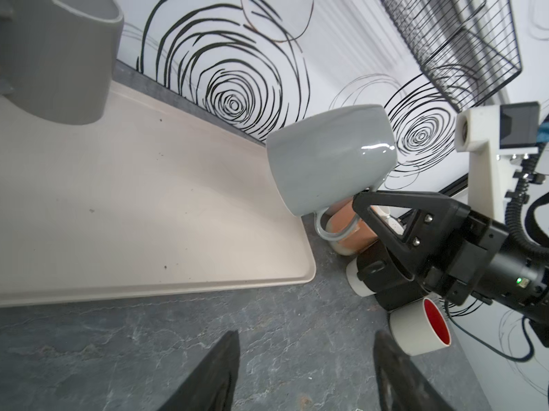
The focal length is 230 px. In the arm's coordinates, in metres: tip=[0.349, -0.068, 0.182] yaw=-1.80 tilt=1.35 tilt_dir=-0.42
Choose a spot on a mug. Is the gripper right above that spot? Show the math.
Mug: pixel (333, 156)
Going straight down, the gripper lands at: (158, 406)
Gap right in the picture ≈ 0.015 m
Gap up in the picture ≈ 0.129 m
Picture right, in the arm's axes = (cos(yaw), sin(yaw)) = (cos(-1.80), sin(-1.80)) = (-0.227, -0.974)
Picture up, in the arm's axes = (-sin(yaw), cos(yaw)) = (0.974, -0.227)
Move = gap right × picture right + gap up × picture up = 0.015 × (-0.227, -0.974) + 0.129 × (0.974, -0.227) = (0.122, -0.044) m
Goal = tip + move = (0.349, -0.068) + (0.122, -0.044) = (0.471, -0.112) m
Distance to move = √(0.122² + (-0.044)²) = 0.130 m
Lined up (within 0.02 m)? 0.130 ≥ 0.02, so no
